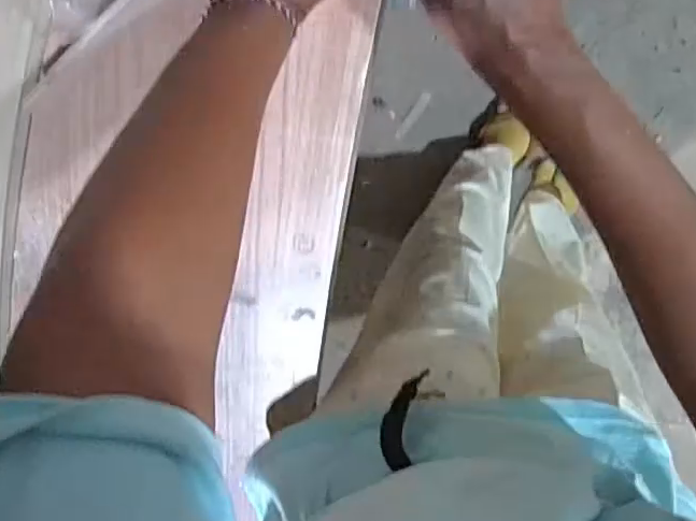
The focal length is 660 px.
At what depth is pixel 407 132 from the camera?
1152 mm

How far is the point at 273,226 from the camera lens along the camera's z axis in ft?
1.360

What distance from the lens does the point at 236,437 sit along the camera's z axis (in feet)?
1.656

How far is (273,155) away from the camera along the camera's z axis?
0.393m

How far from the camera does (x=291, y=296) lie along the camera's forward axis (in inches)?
17.20

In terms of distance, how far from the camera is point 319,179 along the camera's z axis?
393 mm

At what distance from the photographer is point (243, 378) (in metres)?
0.478

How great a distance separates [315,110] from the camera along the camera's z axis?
14.74 inches

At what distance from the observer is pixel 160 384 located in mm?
183
